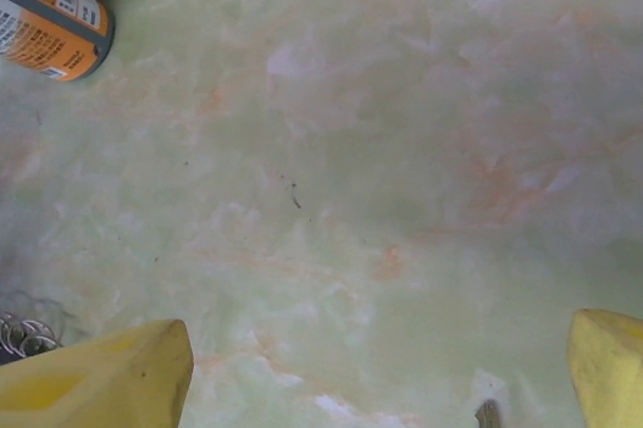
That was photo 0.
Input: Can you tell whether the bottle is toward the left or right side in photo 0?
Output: left
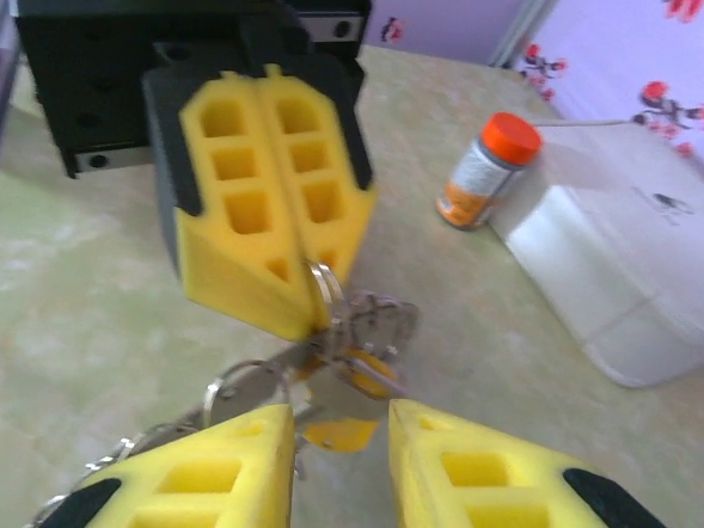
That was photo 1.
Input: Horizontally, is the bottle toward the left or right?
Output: right
